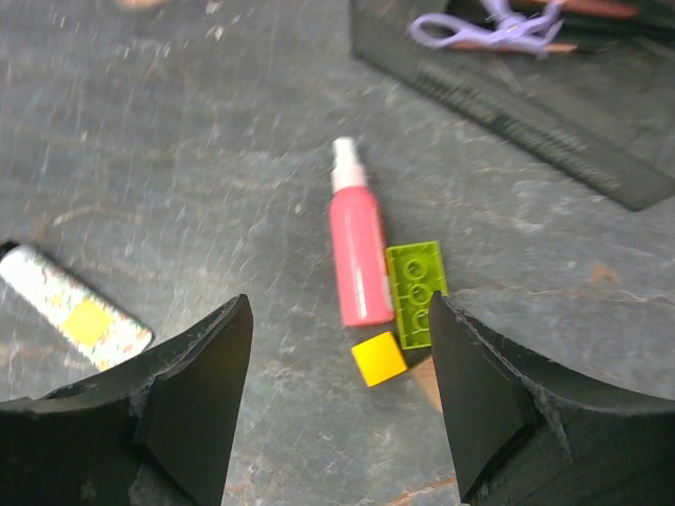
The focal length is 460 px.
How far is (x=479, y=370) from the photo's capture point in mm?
94

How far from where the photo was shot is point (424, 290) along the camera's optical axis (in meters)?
0.288

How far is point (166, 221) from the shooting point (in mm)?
319

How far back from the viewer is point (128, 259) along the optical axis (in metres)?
0.313

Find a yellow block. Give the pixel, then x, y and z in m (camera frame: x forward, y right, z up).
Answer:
[380,358], at (0.269, 0.026, -0.063)

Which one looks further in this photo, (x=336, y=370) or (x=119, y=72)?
(x=119, y=72)

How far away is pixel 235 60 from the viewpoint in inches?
13.70

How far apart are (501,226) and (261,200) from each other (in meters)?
0.168

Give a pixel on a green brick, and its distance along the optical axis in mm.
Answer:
(415, 277), 285 mm

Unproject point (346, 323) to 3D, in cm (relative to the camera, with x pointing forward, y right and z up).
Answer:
(27.8, 0.6, -4.3)

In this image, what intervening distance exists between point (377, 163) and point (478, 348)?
24.4 cm

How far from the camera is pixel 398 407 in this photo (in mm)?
286

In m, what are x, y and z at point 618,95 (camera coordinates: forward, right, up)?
(0.334, 0.210, 0.118)

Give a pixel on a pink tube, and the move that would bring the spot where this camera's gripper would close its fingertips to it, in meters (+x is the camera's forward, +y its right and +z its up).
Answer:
(360, 253), offset (0.130, 0.013, 0.017)

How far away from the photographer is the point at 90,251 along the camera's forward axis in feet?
1.033

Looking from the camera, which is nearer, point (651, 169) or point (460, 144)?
point (651, 169)

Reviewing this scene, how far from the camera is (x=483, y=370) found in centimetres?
9.1

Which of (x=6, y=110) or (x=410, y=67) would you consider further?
(x=6, y=110)

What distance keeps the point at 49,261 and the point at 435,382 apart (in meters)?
0.259

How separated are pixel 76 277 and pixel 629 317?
0.371 meters
